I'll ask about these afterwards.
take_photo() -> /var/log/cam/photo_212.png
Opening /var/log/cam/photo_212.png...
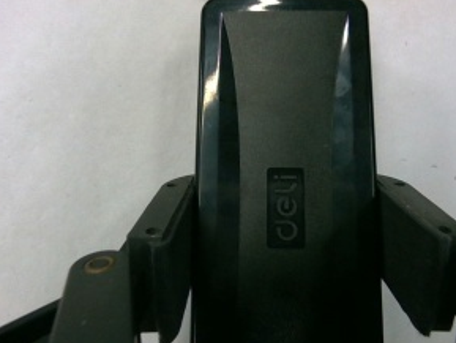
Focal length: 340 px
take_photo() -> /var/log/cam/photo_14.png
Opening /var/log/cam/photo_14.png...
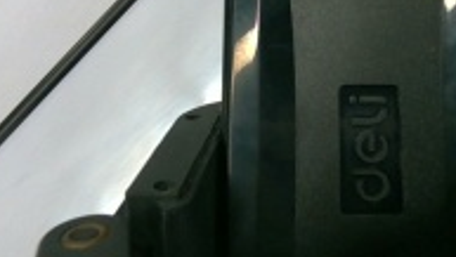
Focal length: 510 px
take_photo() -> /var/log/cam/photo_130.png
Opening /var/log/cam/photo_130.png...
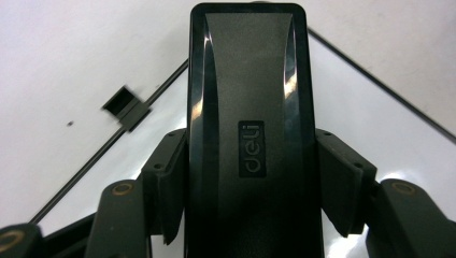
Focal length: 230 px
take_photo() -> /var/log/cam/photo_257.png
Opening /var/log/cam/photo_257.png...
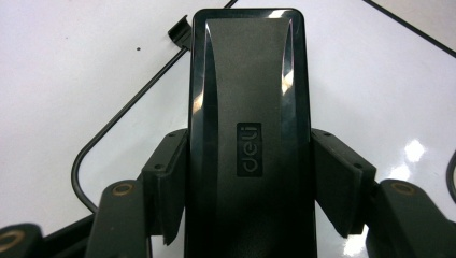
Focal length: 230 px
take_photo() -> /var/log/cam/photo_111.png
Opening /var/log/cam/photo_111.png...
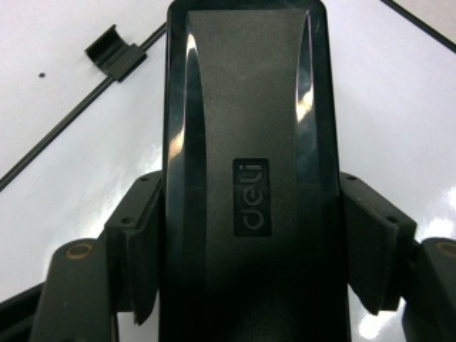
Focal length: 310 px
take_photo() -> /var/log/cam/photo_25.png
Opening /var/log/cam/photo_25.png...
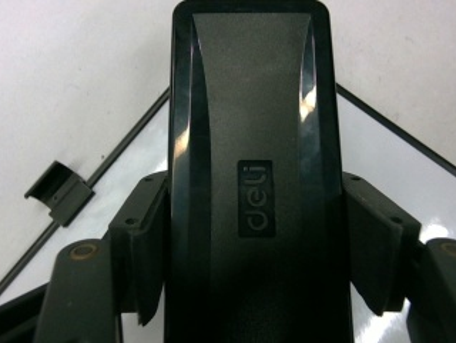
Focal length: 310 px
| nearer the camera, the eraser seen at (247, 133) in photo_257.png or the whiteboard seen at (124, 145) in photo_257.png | The eraser |
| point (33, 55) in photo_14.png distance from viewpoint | 132 mm |
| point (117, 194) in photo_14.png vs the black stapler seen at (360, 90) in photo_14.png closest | The black stapler seen at (360, 90) in photo_14.png |
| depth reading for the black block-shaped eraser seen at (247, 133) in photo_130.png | 81 mm |
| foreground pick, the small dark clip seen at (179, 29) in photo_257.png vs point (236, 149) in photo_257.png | Point (236, 149) in photo_257.png |
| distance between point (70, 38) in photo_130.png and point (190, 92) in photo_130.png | 101 mm |
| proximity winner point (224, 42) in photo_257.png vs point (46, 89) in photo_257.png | Point (224, 42) in photo_257.png |
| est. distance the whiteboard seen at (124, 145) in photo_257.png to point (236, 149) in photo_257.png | 78 mm |
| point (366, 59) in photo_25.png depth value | 131 mm |
